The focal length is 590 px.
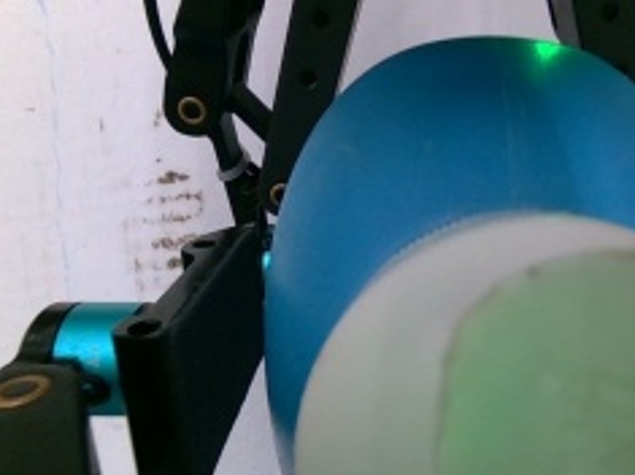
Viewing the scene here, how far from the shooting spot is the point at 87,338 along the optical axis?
0.286 feet

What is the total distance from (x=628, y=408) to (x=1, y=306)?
35.1cm

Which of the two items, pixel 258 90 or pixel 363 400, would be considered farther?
pixel 258 90

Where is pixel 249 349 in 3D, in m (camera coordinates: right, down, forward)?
(-0.012, 0.020, 0.108)

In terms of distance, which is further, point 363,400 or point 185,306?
point 185,306

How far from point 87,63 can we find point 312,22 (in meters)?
0.239

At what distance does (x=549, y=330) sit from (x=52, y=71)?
343 millimetres

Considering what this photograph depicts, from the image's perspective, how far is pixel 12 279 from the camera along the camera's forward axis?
33.9cm

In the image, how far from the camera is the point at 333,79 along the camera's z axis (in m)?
0.136

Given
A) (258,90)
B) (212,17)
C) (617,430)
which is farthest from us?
(258,90)

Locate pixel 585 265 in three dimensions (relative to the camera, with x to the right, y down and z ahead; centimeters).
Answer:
(2.3, 0.2, 4.8)

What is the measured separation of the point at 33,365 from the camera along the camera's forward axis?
7.9 centimetres

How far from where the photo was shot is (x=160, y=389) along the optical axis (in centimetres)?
8.0

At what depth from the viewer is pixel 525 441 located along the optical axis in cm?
4.9

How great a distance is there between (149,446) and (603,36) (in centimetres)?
12.1

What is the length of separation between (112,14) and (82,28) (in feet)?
0.057

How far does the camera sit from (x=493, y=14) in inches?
11.89

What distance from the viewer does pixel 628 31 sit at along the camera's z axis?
0.404 feet

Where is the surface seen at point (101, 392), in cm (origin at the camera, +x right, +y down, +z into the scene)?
(-2.9, 2.1, 8.4)

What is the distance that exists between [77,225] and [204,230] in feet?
0.225

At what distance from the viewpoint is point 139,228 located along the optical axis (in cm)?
32.8

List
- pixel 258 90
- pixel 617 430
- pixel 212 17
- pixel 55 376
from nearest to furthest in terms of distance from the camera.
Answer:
1. pixel 617 430
2. pixel 55 376
3. pixel 212 17
4. pixel 258 90

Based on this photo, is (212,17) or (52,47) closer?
(212,17)
